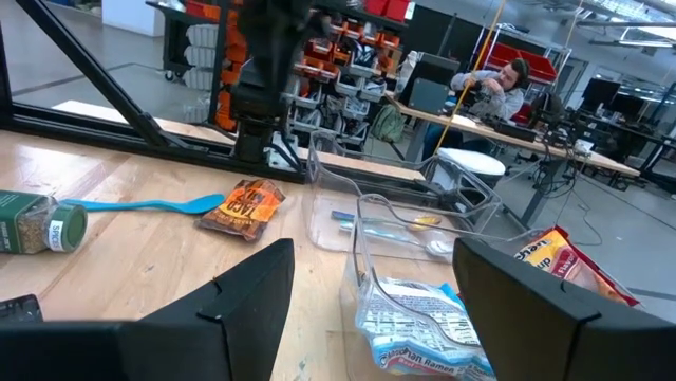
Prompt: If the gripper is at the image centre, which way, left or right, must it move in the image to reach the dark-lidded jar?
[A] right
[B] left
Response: [B] left

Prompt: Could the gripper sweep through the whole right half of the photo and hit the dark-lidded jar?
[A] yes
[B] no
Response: [B] no

